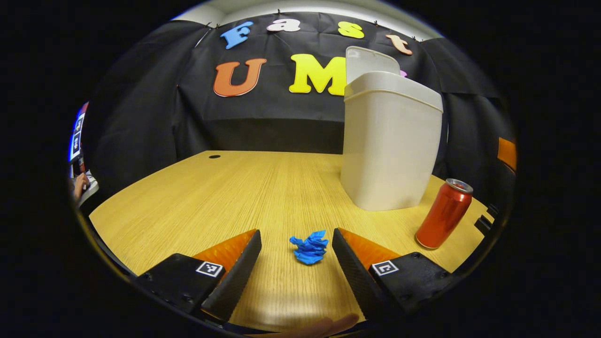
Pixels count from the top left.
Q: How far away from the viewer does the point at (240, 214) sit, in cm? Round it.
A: 22 centimeters
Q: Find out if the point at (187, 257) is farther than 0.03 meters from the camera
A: Yes
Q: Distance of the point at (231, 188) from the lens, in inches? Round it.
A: 12 inches
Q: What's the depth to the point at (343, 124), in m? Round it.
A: 0.64 meters
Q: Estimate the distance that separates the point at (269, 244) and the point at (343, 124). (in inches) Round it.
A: 25 inches
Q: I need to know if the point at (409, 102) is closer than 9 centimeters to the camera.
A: No
